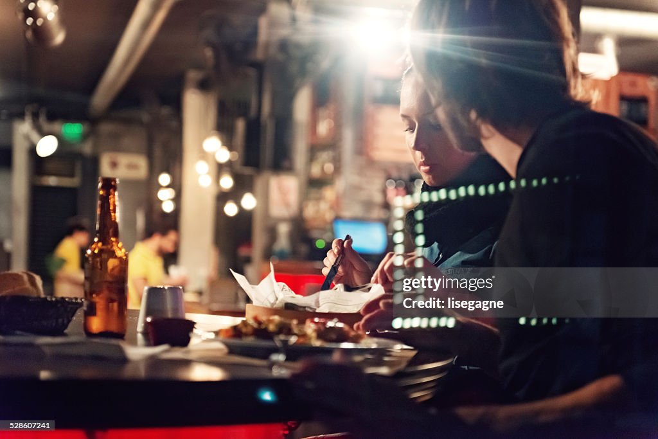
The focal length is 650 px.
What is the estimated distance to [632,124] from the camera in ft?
3.55

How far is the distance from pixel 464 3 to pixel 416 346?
68cm

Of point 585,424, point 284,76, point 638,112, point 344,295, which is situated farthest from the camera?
point 284,76

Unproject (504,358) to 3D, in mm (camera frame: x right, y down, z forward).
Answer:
(316, 249, 1172)

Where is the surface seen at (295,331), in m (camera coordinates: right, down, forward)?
(-0.05, 0.18, 1.05)

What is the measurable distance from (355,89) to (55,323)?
4561mm

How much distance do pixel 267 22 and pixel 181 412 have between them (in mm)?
4094

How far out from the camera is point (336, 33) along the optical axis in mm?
4875

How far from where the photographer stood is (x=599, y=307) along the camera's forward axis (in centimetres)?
114

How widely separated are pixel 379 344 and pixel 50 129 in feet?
29.0

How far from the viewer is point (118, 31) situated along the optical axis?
5.85m

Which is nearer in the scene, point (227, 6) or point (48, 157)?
point (227, 6)

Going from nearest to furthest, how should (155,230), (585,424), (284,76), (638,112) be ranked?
(585,424) < (638,112) < (284,76) < (155,230)

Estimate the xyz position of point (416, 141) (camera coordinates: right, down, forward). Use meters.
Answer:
(0.21, -0.19, 1.59)

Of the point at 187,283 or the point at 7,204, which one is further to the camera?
the point at 7,204

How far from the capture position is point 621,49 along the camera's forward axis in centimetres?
482

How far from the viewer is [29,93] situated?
319 inches

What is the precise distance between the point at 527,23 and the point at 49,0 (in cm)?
194

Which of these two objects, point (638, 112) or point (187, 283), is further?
point (187, 283)

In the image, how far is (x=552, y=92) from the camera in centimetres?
124

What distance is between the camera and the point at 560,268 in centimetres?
114

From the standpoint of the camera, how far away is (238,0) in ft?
16.2

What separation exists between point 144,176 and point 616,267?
799 cm
